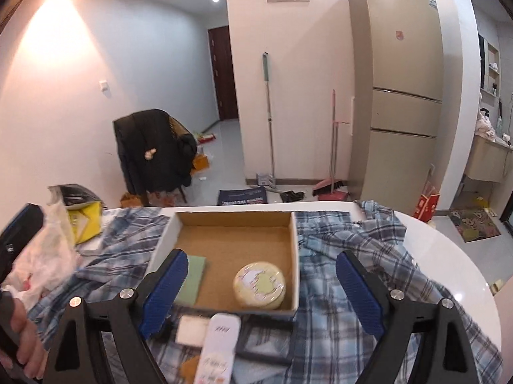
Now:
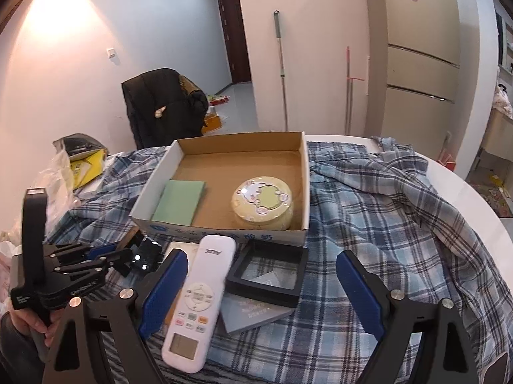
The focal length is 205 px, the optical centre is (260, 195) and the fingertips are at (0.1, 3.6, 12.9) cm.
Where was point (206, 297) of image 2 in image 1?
[221, 365]
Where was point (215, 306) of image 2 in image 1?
[228, 370]
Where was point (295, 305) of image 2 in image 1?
[289, 364]
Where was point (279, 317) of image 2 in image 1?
[277, 373]
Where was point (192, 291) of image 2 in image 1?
[209, 360]
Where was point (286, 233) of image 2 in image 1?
[279, 312]
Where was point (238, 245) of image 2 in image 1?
[241, 321]
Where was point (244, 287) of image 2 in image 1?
[249, 354]
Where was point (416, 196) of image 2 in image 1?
[391, 269]
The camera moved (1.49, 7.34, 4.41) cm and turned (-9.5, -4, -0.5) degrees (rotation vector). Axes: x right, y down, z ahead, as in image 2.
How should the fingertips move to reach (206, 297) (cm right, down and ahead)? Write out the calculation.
Same point in image 1: (221, 365)
Lens distortion: too large to triangulate
Depth ≈ 16.4 cm
Right of the camera ≈ -4.8 cm
Down from the camera ≈ 9.3 cm
Offset = (right, down, depth) - fingertips = (-4.8, 9.3, 16.4) - (0.1, 3.6, 12.9) = (-4.9, 5.7, 3.5) cm
Would closing now pinch that exact spot? no
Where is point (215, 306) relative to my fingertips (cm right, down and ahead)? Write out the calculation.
Same point in image 1: (228, 370)
Lens distortion: too large to triangulate
Depth ≈ 15.9 cm
Right of the camera ≈ -4.0 cm
Down from the camera ≈ 9.8 cm
Offset = (right, down, depth) - fingertips = (-4.0, 9.8, 15.9) - (0.1, 3.6, 12.9) = (-4.1, 6.2, 3.0) cm
Would closing now pinch that exact spot? no
